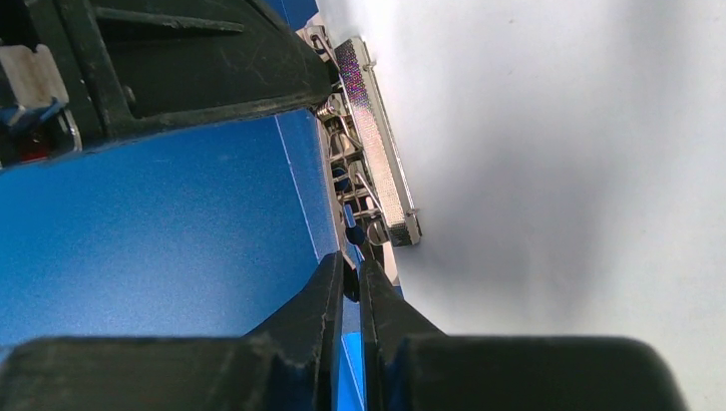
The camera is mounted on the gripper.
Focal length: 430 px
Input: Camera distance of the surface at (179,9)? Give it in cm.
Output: Approximately 12 cm
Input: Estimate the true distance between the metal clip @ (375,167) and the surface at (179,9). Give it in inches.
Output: Approximately 3 in
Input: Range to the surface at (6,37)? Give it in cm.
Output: Approximately 9 cm
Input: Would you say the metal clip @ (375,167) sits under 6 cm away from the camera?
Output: Nope
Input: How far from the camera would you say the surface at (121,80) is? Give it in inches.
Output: Approximately 4 in
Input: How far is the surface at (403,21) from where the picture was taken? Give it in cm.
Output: Approximately 12 cm
